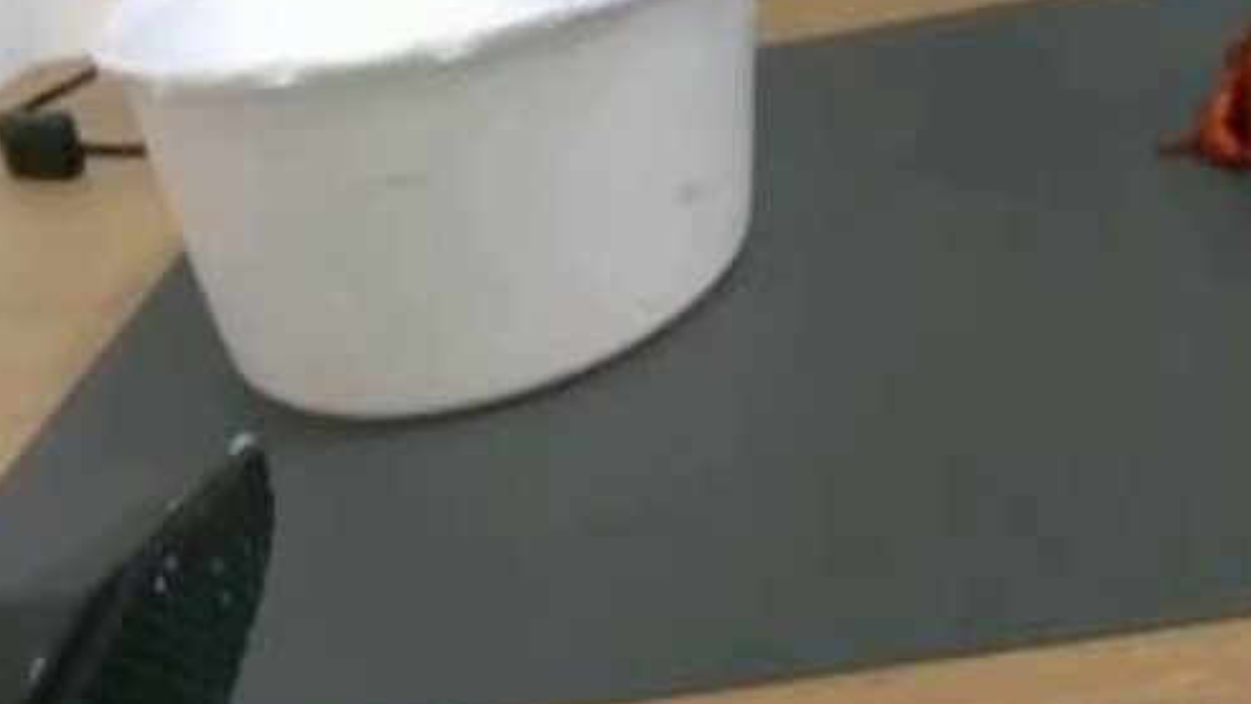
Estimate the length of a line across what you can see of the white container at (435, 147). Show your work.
True size ≈ 18.2 cm
Edges: (180, 226), (754, 50)
Size in the image = √((754 − 180)² + (226 − 50)²) = 600 px
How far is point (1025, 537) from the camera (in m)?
0.302
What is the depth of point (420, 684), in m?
0.289
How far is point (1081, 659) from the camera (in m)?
0.264
